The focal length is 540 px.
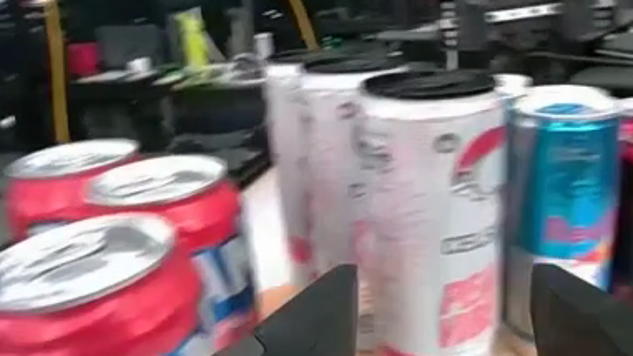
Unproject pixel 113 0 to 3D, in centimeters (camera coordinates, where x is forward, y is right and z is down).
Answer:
(317.5, -110.3, -97.8)

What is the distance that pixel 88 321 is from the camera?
14.8cm

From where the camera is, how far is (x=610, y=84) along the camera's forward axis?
2.949 ft

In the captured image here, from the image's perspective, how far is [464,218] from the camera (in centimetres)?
20.1

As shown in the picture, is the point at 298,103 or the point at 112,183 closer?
the point at 112,183

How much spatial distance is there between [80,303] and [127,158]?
131 mm

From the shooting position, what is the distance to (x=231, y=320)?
0.750 ft

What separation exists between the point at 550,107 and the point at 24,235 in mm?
248

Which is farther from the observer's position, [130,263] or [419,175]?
[419,175]

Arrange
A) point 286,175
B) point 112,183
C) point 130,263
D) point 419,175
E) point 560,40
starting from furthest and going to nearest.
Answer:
point 560,40 → point 286,175 → point 112,183 → point 419,175 → point 130,263

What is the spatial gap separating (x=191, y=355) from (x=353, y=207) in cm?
12.4

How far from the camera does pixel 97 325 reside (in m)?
0.149

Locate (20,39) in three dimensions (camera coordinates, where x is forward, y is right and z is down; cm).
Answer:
(244.2, -121.9, -57.8)

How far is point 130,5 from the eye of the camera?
3224 millimetres

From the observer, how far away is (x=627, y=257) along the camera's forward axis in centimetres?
27.7

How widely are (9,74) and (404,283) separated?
2678mm

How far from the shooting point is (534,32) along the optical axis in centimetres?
51.7

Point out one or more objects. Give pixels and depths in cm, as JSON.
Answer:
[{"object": "tall white-and-pink can", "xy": [436, 253], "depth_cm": 20.5}]
